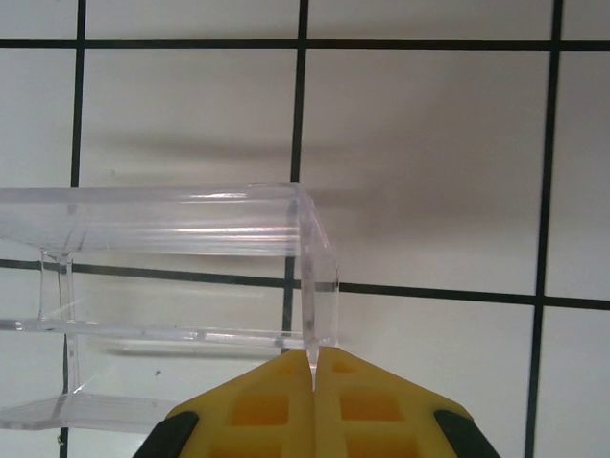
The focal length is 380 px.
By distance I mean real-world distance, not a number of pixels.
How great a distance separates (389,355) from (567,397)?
0.232ft

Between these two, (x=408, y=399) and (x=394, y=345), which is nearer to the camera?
(x=408, y=399)

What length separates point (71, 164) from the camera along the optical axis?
0.170 metres

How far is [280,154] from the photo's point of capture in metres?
0.159

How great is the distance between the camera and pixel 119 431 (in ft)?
0.545

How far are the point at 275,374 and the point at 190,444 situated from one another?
2.5 centimetres

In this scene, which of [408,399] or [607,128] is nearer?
[408,399]

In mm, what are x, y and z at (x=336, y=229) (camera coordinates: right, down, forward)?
(13, 0, 157)

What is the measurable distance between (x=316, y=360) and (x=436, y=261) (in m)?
0.087

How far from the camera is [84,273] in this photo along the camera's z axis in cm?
16.9

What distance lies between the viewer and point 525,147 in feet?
0.488

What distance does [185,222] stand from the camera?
164 mm

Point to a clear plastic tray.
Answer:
(315, 277)

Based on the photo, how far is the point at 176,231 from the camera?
0.164m

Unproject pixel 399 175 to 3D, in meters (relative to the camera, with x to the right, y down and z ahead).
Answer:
(0.038, -0.022, 0.154)

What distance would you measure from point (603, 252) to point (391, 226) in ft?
0.269

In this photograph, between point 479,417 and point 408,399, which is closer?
point 408,399

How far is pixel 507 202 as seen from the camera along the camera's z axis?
150 mm
